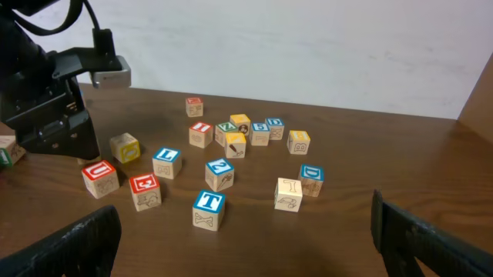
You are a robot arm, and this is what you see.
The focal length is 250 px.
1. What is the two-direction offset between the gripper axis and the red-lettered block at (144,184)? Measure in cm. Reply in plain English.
It's 11.9 cm left and 10.3 cm down in the gripper's frame.
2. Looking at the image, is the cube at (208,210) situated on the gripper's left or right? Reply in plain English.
I'd say left.
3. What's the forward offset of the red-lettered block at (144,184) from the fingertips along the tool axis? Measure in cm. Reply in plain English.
Still 17.3 cm.
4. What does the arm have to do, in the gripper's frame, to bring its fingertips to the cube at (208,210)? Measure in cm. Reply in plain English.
The TCP reaches the cube at (208,210) after a tool-frame translation of 4.0 cm left, 11.4 cm down and 14.2 cm forward.
